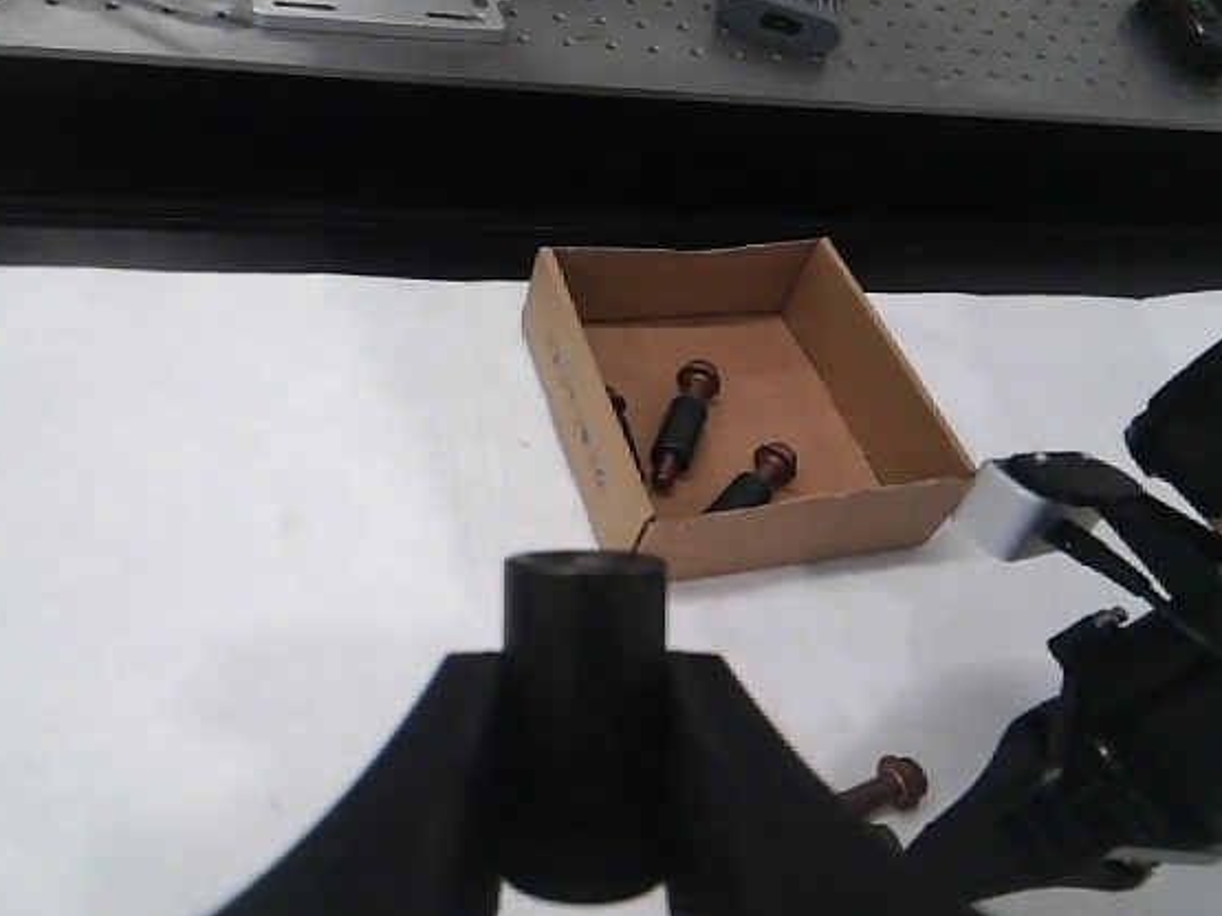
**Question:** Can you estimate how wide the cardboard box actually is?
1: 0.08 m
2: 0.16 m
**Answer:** 2: 0.16 m

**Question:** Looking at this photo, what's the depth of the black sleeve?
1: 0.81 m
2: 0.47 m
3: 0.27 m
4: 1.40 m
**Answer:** 2: 0.47 m

